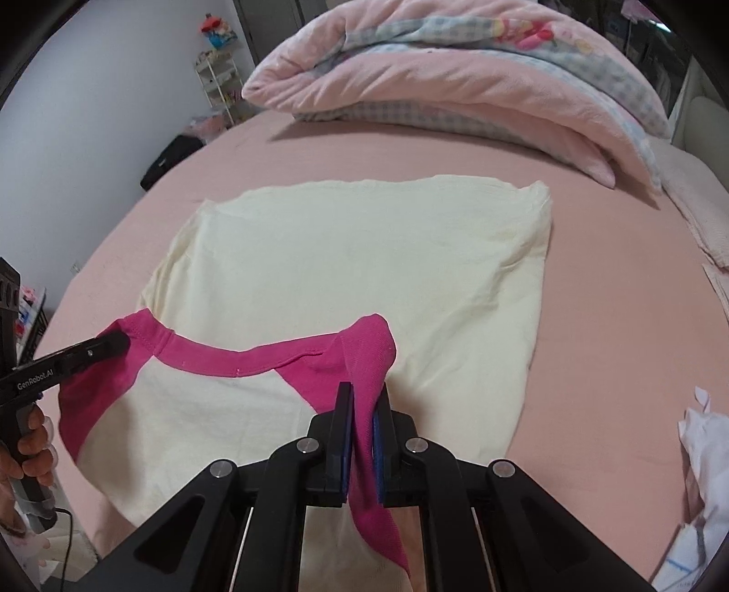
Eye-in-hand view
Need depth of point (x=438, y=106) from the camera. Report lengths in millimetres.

Somewhere near 426 mm.

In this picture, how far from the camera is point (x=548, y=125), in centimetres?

Looks like 31.5 cm.

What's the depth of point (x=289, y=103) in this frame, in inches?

Its depth is about 19.5 in.

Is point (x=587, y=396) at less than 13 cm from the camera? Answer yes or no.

no

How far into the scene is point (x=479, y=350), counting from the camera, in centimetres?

19.9 cm from the camera.

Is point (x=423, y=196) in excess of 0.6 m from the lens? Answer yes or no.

no

